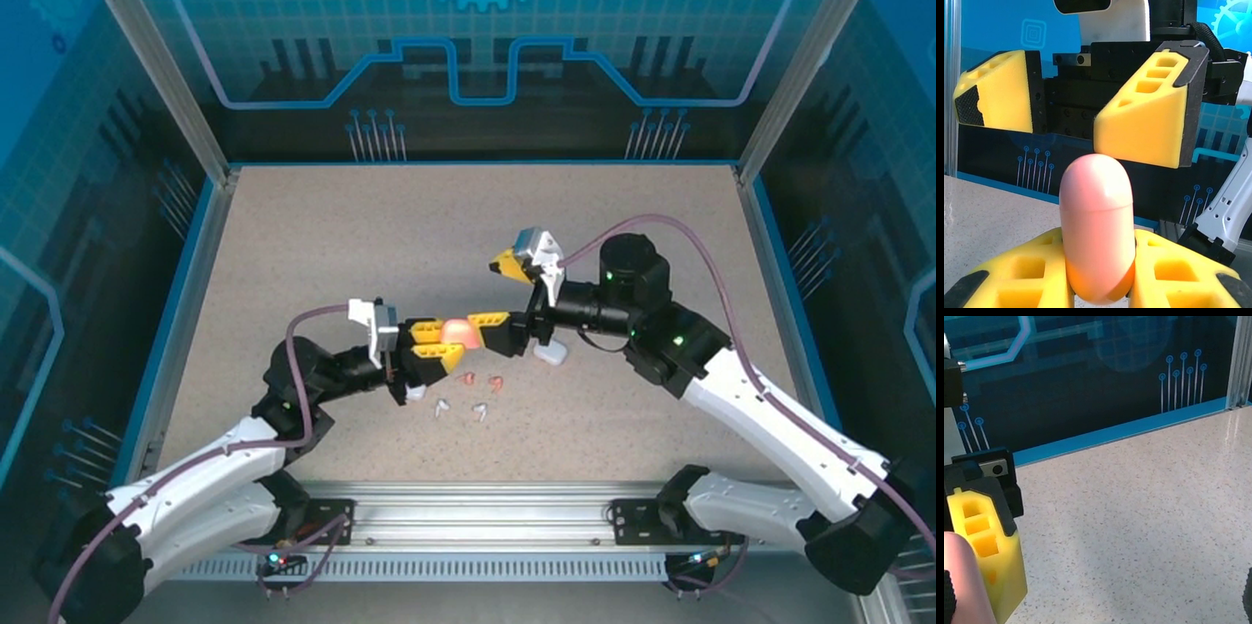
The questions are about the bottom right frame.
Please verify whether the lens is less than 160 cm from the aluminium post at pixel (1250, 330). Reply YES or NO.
YES
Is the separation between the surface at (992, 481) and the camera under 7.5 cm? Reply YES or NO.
NO
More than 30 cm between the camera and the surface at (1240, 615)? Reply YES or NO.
YES
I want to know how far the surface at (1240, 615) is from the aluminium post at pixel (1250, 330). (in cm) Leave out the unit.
64
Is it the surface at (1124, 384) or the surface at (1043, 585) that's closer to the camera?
surface at (1043, 585)
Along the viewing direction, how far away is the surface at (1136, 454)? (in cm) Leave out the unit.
71
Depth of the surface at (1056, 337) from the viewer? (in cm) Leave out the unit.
66
